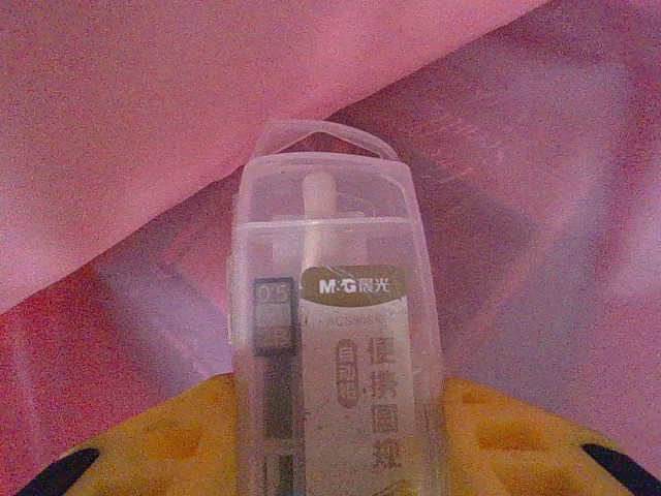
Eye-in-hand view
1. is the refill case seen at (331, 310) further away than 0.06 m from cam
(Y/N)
Y
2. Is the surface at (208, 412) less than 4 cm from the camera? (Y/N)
N
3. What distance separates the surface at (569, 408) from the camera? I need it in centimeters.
The camera is 12.6 cm from the surface at (569, 408).
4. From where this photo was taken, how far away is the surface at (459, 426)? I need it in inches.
Estimated at 2.7 in.
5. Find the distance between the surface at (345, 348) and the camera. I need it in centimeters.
7.8 cm.
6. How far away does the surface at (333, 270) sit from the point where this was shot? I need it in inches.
It's about 3.3 in away.
